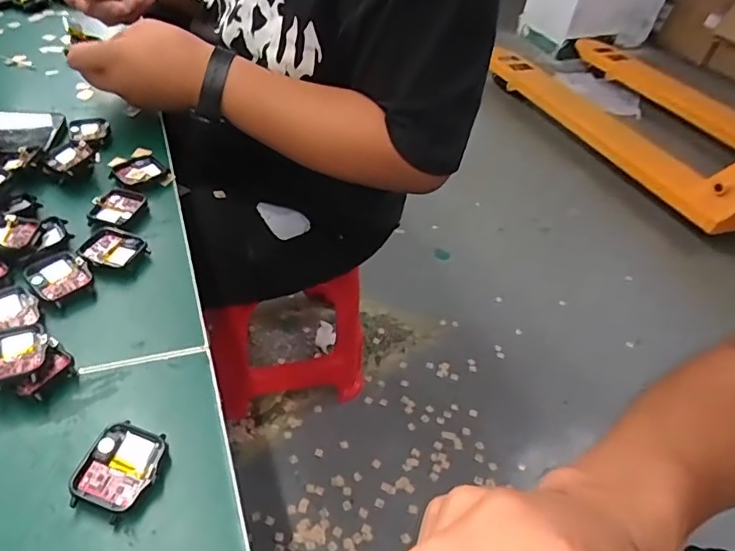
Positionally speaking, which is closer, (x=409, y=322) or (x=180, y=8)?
(x=180, y=8)

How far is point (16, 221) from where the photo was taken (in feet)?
1.165

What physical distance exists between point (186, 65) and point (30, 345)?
0.293m

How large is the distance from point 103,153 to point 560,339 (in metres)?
1.244

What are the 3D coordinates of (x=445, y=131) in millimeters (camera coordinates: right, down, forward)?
(68, -130, 485)

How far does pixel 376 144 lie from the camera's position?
19.18 inches

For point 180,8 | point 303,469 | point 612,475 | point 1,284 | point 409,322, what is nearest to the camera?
point 612,475

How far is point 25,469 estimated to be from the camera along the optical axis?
0.250m

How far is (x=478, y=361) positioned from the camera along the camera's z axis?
1328mm

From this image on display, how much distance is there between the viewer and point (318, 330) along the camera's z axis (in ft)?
4.259

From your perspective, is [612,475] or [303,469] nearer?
[612,475]

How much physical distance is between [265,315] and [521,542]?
1.188 meters

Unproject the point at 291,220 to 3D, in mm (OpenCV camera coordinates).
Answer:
(-106, -76, 699)

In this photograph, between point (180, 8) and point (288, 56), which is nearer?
point (288, 56)

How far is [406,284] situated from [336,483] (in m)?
0.722

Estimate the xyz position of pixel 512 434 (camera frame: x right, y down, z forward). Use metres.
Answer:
(0.305, 0.344, 1.178)

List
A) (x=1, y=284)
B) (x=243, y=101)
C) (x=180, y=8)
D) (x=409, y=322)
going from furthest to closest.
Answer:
(x=409, y=322) > (x=180, y=8) > (x=243, y=101) > (x=1, y=284)

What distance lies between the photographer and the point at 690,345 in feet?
4.822

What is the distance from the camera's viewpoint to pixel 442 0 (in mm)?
416

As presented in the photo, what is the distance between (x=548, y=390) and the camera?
129.1 cm

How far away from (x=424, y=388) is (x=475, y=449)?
177 mm

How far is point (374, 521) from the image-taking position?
3.228 feet

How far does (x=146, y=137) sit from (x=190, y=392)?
30.8cm
